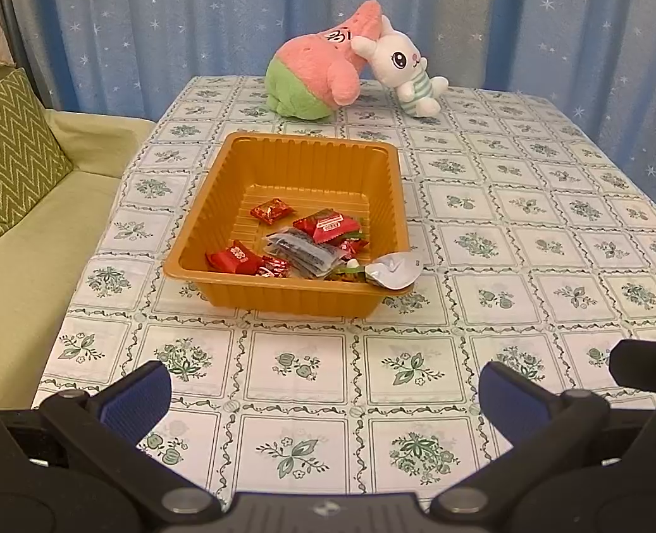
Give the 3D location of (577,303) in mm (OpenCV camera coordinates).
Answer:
(276, 42, 470)

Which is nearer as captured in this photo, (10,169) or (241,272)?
(241,272)

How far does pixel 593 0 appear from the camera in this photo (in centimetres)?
82.3

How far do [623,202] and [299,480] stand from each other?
2.080 feet

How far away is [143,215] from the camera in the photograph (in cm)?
54.7

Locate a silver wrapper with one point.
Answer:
(393, 269)

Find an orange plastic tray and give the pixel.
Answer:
[225,180]

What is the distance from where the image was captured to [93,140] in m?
1.196

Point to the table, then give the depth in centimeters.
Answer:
[559,243], 54.9 centimeters

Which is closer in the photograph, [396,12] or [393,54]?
[393,54]

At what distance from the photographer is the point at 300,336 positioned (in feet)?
1.401

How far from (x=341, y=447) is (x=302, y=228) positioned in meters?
0.260

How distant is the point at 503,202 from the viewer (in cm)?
61.1

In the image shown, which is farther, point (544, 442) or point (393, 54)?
point (393, 54)

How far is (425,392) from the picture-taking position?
388mm

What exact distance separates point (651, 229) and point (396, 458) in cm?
53.5

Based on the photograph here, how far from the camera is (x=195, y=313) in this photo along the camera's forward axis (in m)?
0.439

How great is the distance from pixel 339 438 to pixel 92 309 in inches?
10.73

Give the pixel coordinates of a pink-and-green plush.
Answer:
(319, 72)

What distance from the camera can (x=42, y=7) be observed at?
3.560 ft

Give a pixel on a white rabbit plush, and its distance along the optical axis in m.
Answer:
(405, 69), 0.732 m

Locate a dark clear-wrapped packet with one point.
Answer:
(300,252)

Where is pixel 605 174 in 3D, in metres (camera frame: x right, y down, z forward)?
(0.472, -0.152, 0.694)
